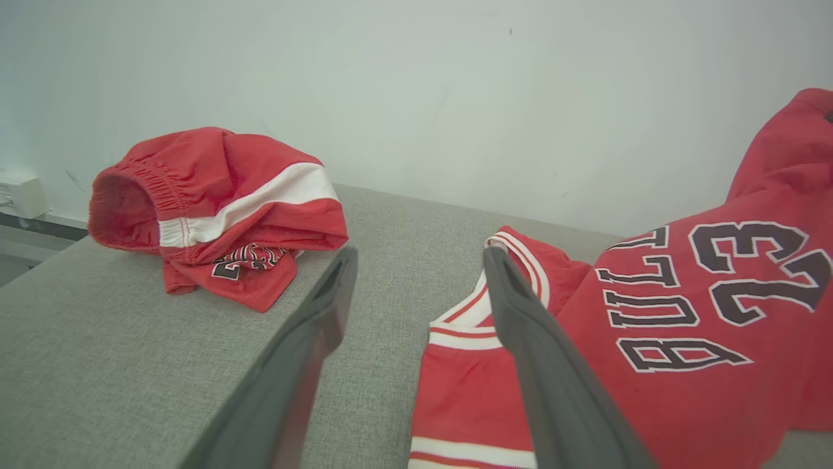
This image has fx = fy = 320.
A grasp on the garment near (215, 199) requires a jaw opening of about 11.7 centimetres.
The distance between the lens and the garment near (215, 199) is 22.5 centimetres.
